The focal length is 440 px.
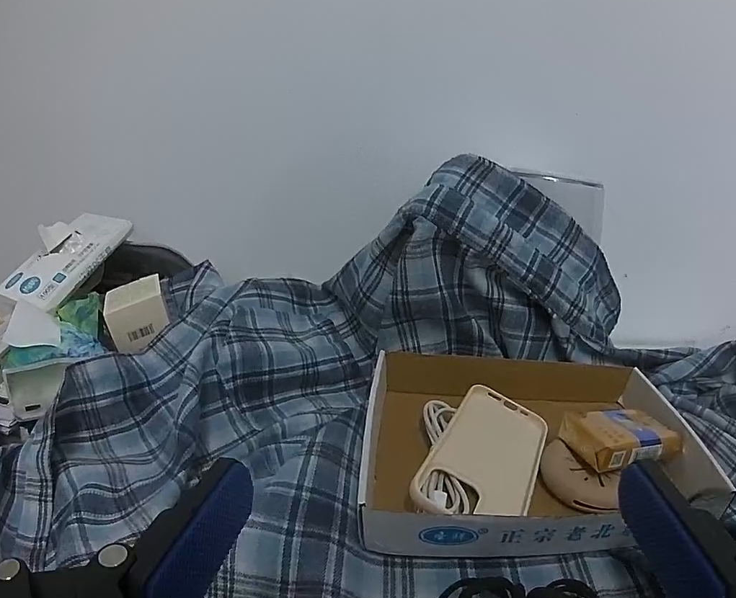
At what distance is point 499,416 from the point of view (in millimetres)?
331

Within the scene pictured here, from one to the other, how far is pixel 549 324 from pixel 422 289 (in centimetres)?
12.5

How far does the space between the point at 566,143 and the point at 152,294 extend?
0.475 meters

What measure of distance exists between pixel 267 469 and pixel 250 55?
17.67 inches

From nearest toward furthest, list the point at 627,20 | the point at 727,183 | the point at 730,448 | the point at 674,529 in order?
1. the point at 674,529
2. the point at 730,448
3. the point at 627,20
4. the point at 727,183

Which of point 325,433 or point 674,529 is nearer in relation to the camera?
point 674,529

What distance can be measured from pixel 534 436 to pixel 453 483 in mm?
93

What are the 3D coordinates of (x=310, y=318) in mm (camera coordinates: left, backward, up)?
(57, -433, -18)

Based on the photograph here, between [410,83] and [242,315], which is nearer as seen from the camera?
[242,315]

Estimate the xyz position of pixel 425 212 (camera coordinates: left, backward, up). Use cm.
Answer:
(-4.5, -34.7, 6.9)

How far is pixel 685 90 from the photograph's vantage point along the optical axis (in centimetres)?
42.1

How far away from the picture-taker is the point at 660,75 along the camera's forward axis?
420mm

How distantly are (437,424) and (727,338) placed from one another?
55.9cm

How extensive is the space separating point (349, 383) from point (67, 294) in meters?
0.292

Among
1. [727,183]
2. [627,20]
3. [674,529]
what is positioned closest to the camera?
[674,529]

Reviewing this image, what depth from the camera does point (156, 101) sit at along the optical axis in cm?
48.0

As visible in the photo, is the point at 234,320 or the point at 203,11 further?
the point at 203,11

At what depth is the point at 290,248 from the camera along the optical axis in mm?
533

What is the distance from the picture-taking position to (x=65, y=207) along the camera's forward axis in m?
0.531

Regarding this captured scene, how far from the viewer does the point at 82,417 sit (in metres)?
0.282

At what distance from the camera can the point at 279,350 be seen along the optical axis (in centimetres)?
36.0

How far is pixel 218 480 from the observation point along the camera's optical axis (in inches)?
3.72

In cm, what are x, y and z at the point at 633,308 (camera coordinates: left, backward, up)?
(-35.8, -52.6, -0.7)
